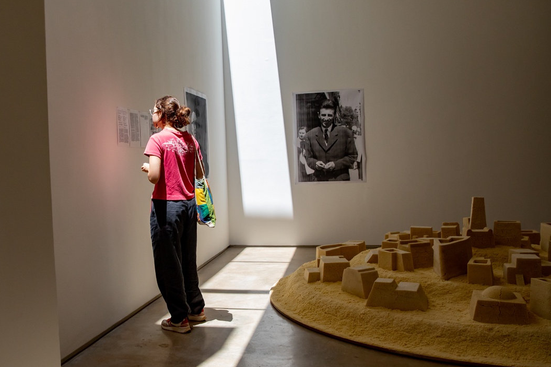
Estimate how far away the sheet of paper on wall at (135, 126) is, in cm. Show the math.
Opposite edges: (133, 109), (135, 146)
True size ≈ 38.4 cm
Apparent size = √((135 - 133)² + (146 - 109)²) = 37 px
Focal length ≈ 500 px
Distance = focal length × true size / apparent size = 500 × 38.4 / 37 = 518.9 cm
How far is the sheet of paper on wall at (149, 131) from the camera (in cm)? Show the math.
Opposite edges: (142, 112), (143, 147)
True size ≈ 38.8 cm
Apparent size = √((143 - 142)² + (147 - 112)²) = 35 px
Distance = focal length × true size / apparent size = 500 × 38.8 / 35 = 554.3 cm
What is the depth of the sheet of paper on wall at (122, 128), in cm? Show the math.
Opposite edges: (122, 107), (123, 144)
True size ≈ 35.8 cm
Apparent size = √((123 - 122)² + (144 - 107)²) = 37 px
Distance = focal length × true size / apparent size = 500 × 35.8 / 37 = 483.8 cm
